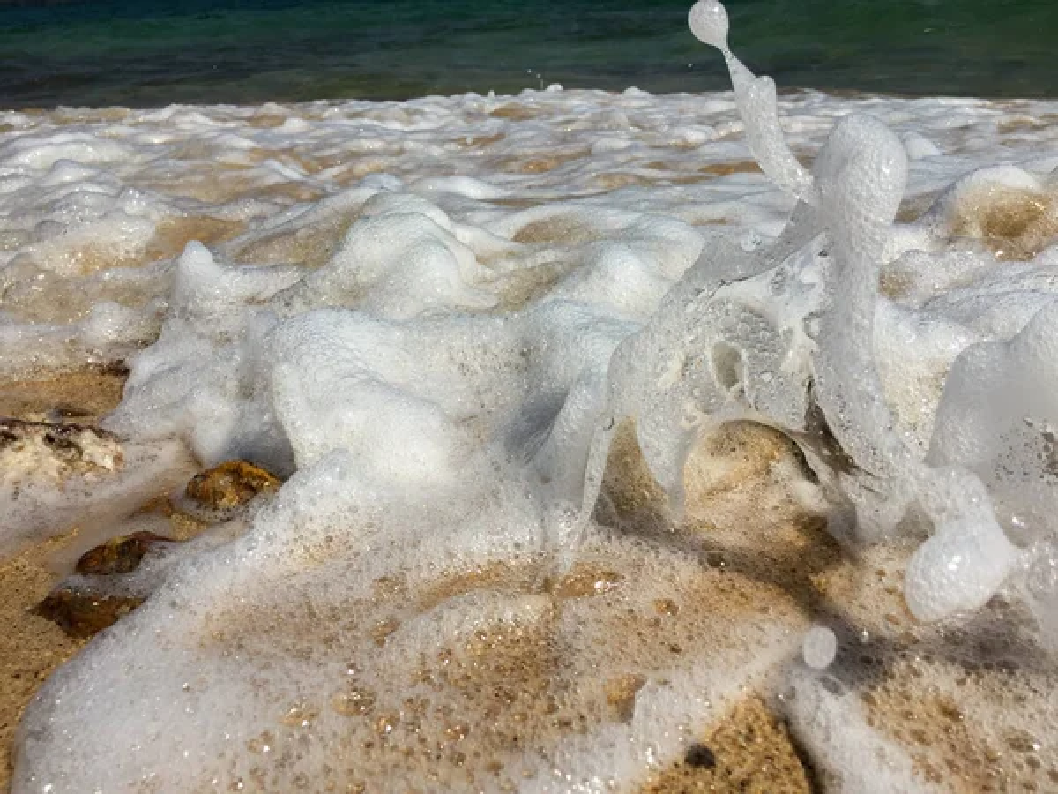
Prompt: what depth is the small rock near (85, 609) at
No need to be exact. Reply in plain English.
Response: The small rock near (85, 609) lies at roughly 72 centimeters from the camera.

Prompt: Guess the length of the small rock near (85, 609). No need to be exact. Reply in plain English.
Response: The actual length of the small rock near (85, 609) is close to 6 centimeters.

